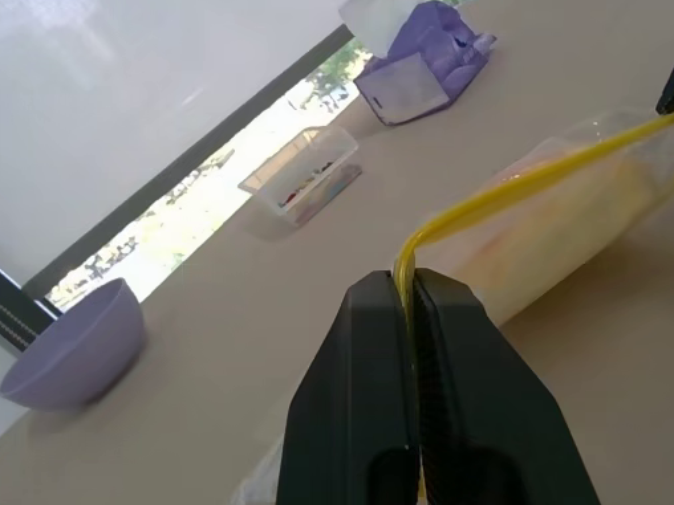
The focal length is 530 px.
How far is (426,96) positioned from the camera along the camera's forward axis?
0.424 meters

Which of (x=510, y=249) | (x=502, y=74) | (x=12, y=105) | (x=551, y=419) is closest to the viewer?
(x=551, y=419)

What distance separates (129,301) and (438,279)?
434mm

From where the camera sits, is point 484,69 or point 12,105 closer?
point 484,69

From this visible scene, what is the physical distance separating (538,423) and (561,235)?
114 mm

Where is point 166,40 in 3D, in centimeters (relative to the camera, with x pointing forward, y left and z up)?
(78.0, 25.2, 31.5)

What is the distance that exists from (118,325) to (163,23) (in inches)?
20.52

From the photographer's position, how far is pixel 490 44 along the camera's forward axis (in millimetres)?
445

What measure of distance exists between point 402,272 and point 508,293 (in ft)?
0.277

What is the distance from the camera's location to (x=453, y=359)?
68mm

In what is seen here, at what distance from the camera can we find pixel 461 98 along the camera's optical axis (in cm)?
42.2

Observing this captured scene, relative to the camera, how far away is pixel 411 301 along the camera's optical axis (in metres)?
0.089

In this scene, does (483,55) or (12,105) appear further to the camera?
(12,105)

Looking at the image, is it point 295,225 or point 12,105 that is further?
point 12,105

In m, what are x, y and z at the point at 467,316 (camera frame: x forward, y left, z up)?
(0.075, -0.019, -0.009)

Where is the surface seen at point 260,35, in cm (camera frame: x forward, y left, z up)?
(86.2, 12.5, 35.8)

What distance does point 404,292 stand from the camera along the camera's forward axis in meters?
0.090

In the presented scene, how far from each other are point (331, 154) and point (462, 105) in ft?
0.398

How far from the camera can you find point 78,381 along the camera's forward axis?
42.5cm

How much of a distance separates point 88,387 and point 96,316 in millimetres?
92

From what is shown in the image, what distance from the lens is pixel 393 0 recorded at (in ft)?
1.429

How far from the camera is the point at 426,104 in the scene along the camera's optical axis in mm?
426

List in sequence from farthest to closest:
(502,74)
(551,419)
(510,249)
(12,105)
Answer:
(12,105) → (502,74) → (510,249) → (551,419)
